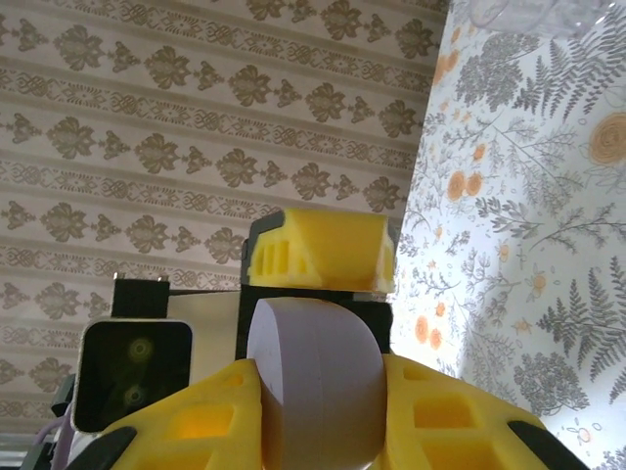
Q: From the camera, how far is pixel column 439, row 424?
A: 66 mm from the camera.
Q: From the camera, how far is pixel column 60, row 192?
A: 633 mm from the camera.
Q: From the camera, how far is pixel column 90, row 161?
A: 633 mm from the camera.
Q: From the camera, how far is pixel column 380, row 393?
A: 75 mm from the camera.
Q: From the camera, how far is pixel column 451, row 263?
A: 486 mm from the camera.
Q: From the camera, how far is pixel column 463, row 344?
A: 438 mm from the camera.
